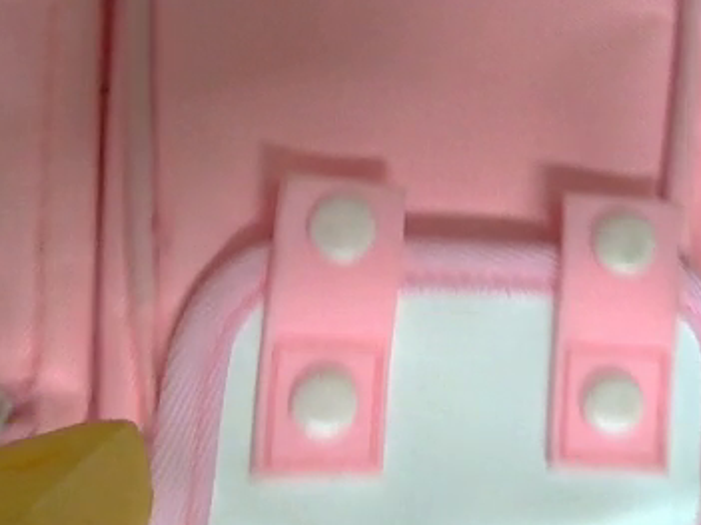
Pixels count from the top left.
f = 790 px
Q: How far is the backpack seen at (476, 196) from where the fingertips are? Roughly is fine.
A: 74 mm
